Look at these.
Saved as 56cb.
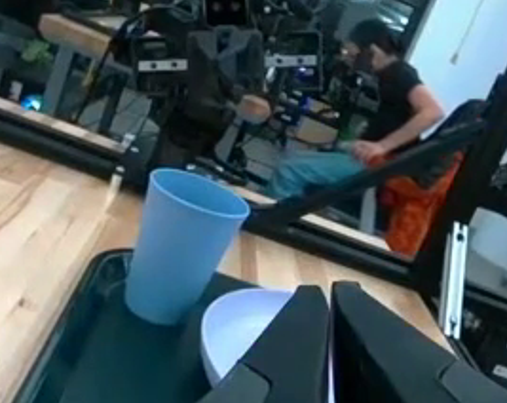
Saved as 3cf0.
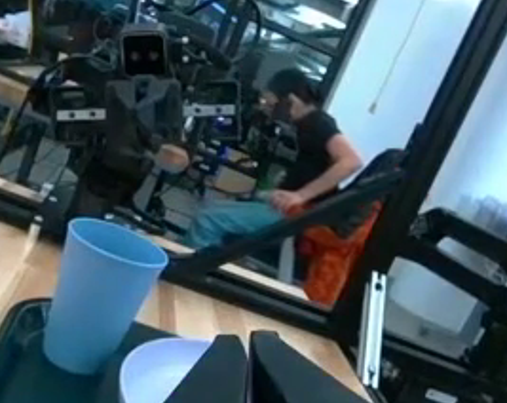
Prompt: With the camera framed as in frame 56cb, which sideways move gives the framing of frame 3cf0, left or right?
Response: Right

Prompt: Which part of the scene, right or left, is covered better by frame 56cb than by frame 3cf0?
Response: Left

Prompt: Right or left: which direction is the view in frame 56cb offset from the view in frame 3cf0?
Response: Left

